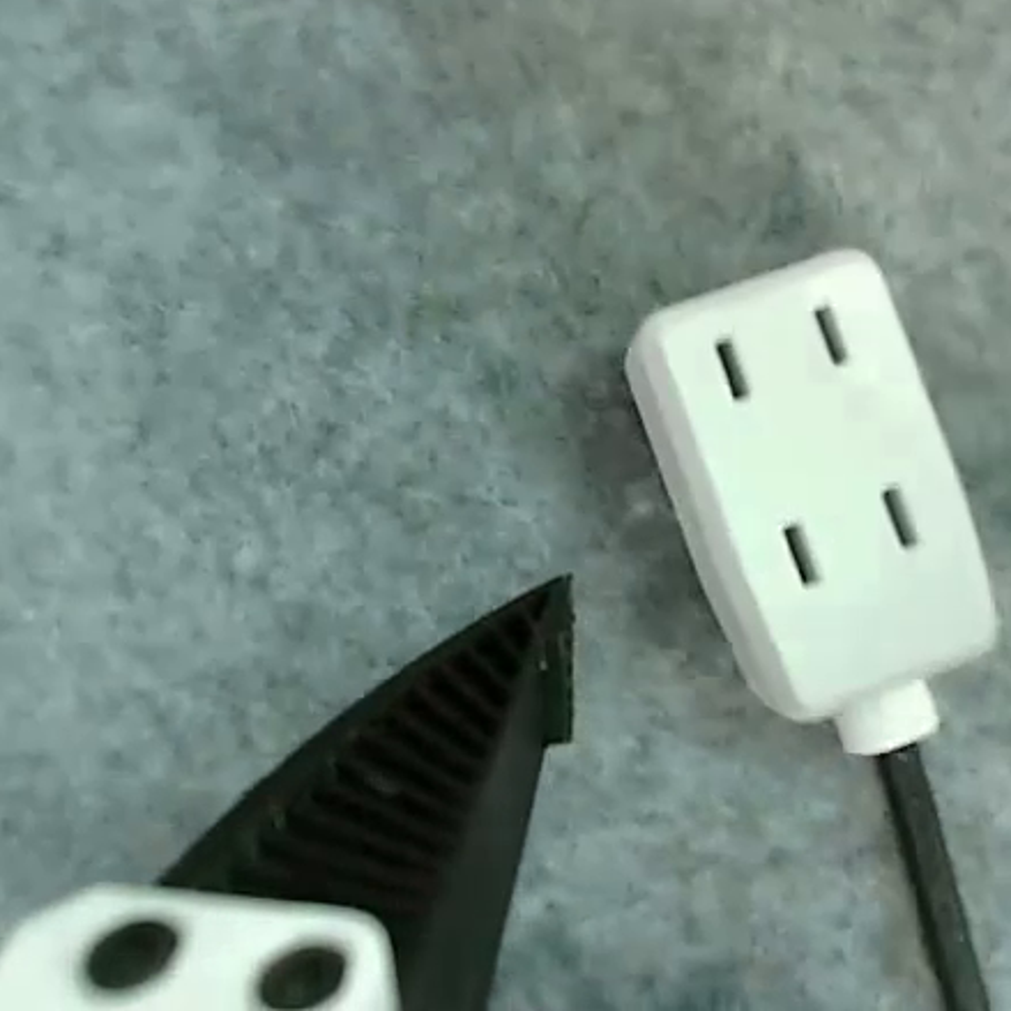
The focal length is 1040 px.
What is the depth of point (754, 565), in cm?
10.3
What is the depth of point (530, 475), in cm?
12.4
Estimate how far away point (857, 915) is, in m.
0.118
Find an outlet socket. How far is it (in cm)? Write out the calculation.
Location: (804, 470)
Edge pixels: (739, 285), (911, 749)
Span in pixels = √((911 − 739)² + (749 − 285)²) = 495 px
Physical span ≈ 5.2 cm
Depth = focal length × physical span ÷ span in pixels = 1040 × 5.2 ÷ 495 = 10.9 cm
